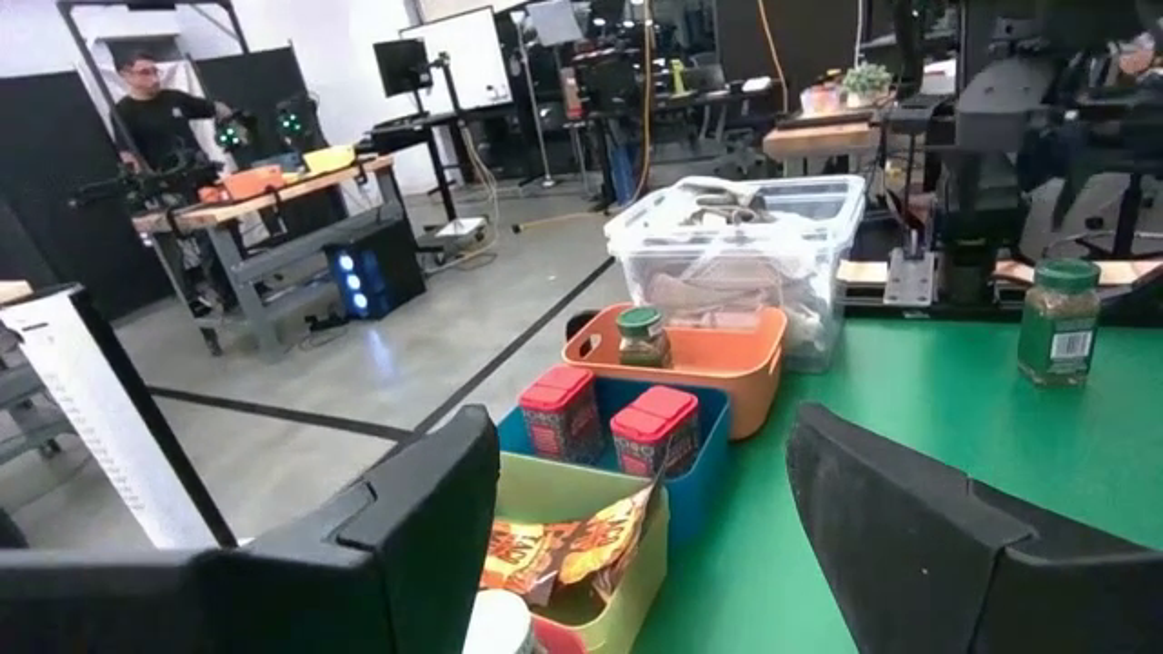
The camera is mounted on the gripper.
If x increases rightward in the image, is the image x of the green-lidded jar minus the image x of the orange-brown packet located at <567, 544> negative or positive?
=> Positive
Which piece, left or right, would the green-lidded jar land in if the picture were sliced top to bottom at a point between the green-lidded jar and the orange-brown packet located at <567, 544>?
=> Right
